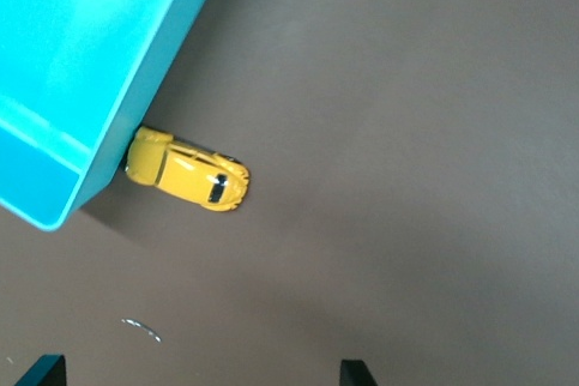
Operator: Against the teal bin at (14,41), is the yellow beetle car positioned right or left in this shot?
Robot: right
Operator: Which vertical direction in the image takes the gripper toward the yellow beetle car, down or up?
Robot: up
